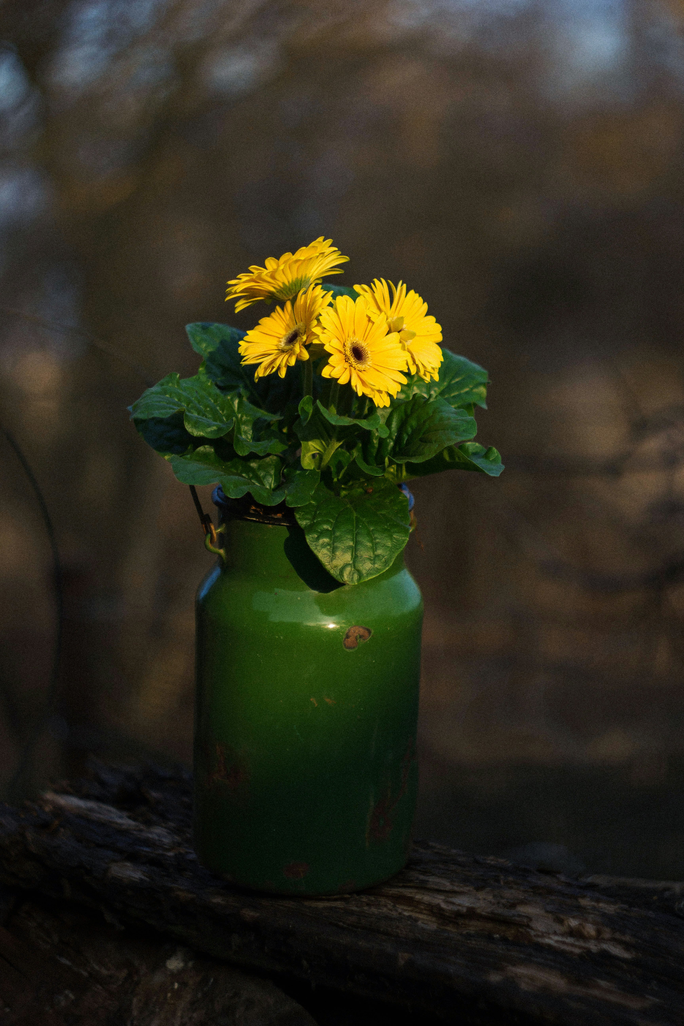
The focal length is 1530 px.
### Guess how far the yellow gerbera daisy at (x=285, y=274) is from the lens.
approx. 36 in

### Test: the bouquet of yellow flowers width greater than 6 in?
yep

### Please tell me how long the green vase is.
approx. 9 in

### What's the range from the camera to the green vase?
approx. 37 in

